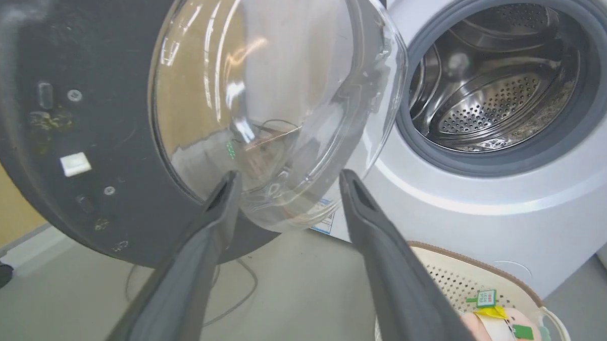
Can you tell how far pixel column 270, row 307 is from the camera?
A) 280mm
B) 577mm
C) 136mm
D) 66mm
B) 577mm
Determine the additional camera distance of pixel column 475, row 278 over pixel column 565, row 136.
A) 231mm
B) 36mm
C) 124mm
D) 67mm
C) 124mm
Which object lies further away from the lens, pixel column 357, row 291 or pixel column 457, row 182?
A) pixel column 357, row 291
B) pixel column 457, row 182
A) pixel column 357, row 291
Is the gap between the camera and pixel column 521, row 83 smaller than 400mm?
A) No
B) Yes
A) No
